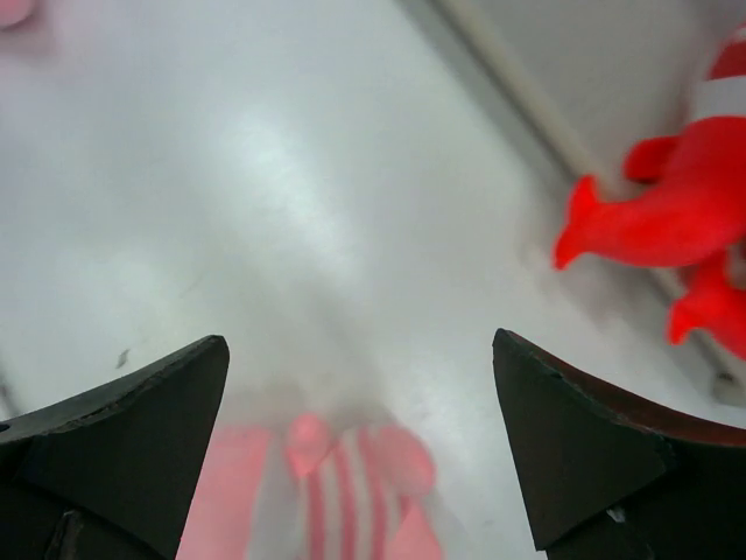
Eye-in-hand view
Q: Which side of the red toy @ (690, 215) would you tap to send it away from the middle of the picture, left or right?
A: left
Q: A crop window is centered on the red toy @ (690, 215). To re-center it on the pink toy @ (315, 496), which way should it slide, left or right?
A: left
